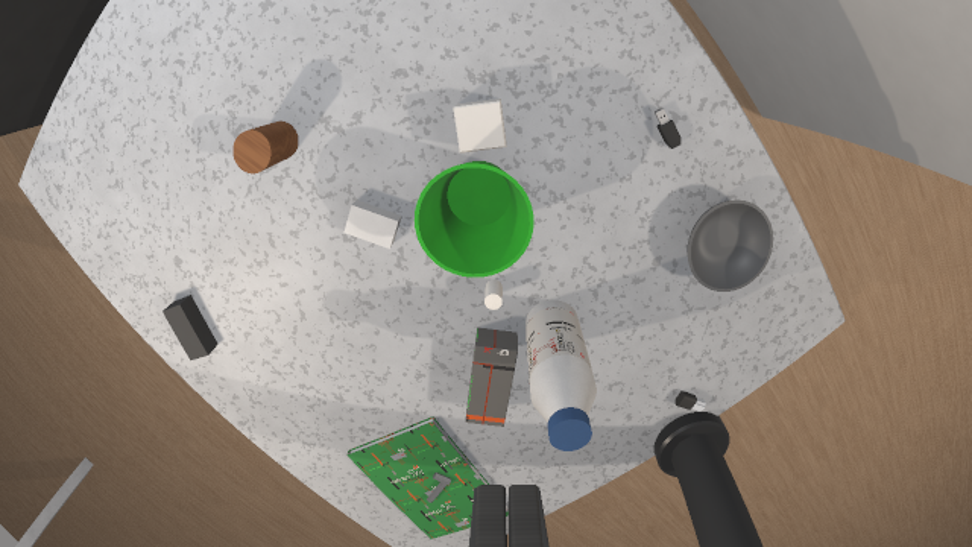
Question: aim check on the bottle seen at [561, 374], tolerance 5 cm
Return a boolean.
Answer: False

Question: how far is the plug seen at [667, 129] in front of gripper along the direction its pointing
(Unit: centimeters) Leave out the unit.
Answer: 30.7

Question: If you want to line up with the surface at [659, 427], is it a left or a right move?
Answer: right

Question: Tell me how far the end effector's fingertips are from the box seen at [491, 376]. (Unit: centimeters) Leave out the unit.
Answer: 32.5

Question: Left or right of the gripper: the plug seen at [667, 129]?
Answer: right

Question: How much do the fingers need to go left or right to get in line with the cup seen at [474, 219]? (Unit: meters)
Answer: 0.017 to the left

